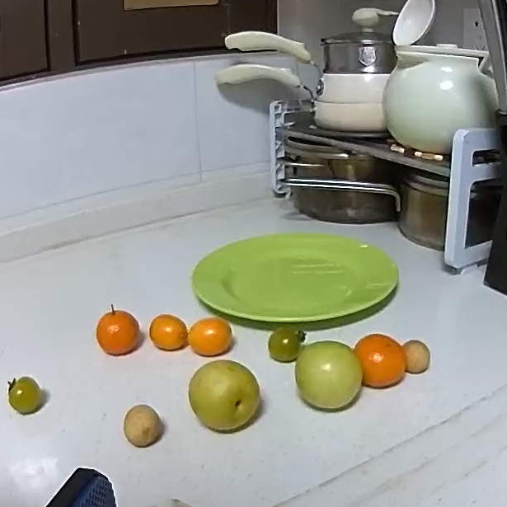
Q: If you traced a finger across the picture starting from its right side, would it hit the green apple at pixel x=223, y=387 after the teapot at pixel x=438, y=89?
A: Yes
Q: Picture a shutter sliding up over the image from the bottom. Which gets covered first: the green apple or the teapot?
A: The green apple
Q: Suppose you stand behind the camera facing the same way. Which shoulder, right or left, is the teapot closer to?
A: Right
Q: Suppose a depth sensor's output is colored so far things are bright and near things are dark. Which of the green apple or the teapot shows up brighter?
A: The teapot
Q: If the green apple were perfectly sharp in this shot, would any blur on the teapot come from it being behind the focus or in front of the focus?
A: Behind the focus
